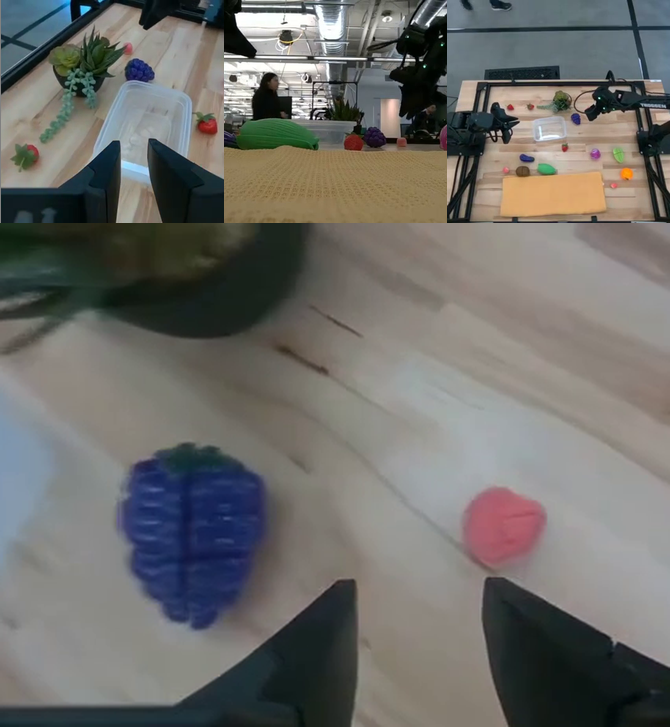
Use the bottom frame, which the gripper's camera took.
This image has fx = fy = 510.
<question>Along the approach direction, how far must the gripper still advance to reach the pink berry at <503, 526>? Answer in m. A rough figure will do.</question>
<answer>0.06 m forward.</answer>
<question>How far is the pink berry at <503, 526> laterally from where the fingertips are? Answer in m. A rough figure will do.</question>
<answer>Roughly 0.03 m to the right.</answer>
